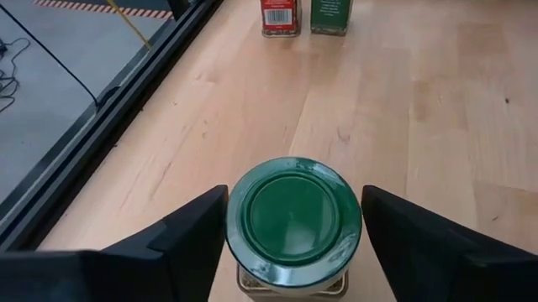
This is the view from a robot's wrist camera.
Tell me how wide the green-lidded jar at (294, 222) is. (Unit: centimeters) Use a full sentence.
Width-wise, the green-lidded jar at (294, 222) comes in at 4.2 cm.

